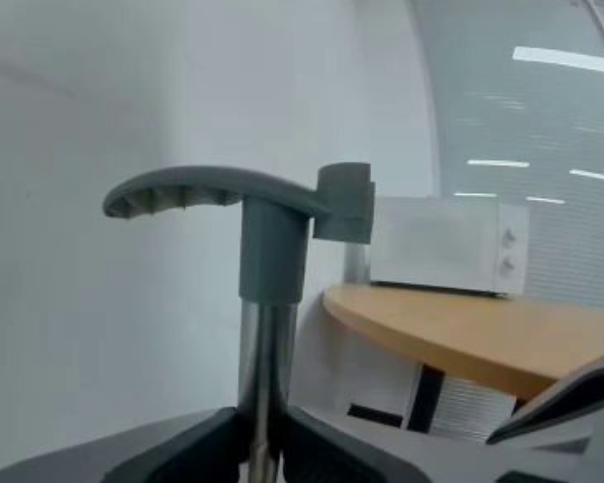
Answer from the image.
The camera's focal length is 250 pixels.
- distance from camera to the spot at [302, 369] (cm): 50
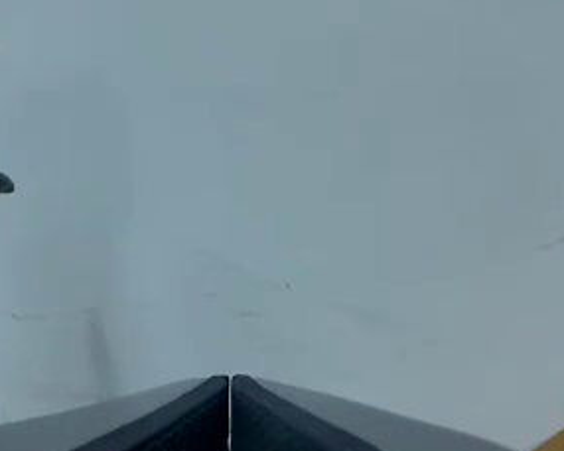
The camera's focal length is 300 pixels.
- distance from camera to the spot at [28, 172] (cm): 26
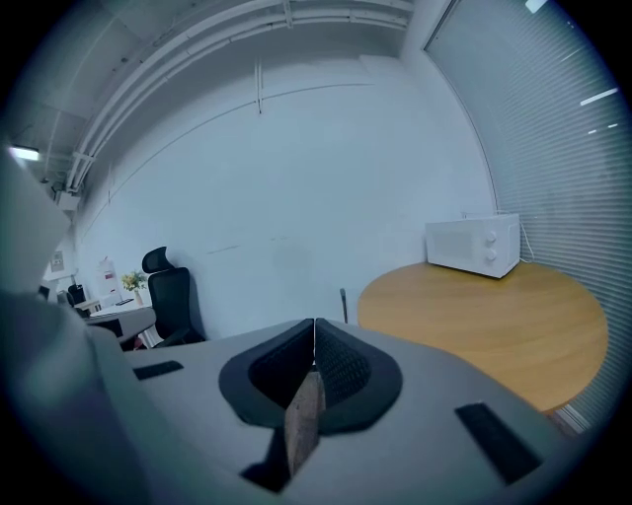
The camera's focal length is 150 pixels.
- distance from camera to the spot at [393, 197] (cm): 81
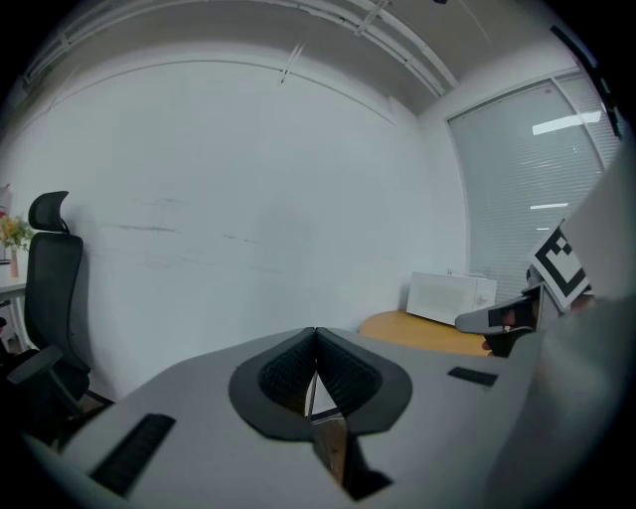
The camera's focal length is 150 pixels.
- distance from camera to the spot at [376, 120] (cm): 77
